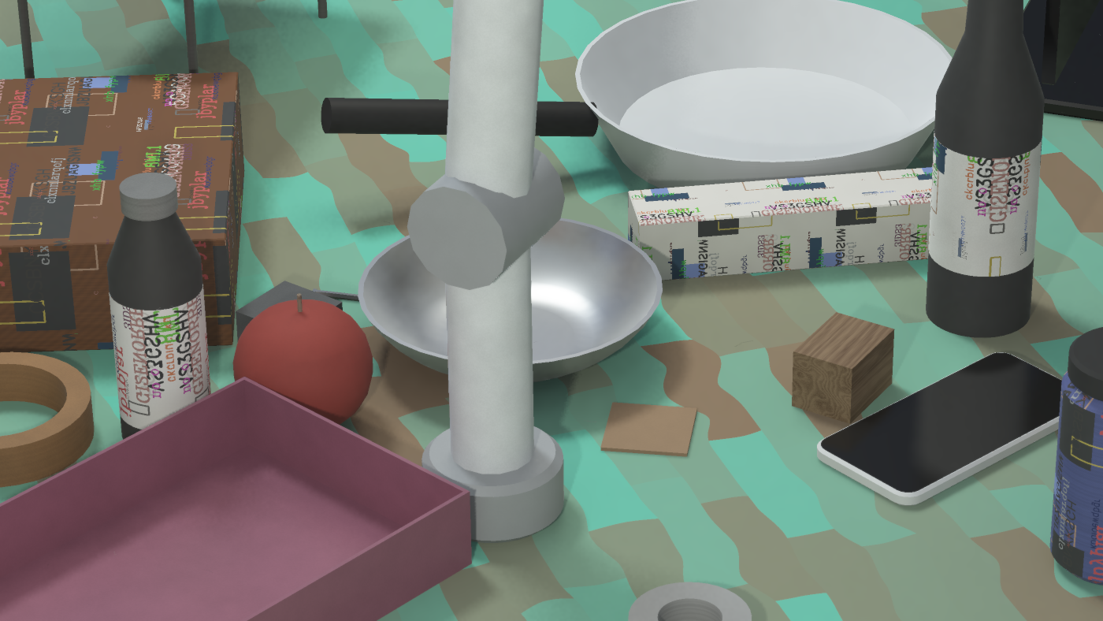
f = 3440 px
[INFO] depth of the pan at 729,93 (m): 2.2
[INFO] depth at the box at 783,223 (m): 2.0
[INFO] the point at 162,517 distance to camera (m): 1.8
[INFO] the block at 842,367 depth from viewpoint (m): 1.9
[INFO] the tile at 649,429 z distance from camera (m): 1.9
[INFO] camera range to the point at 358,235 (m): 2.1
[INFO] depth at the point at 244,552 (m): 1.8
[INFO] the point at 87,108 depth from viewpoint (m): 2.1
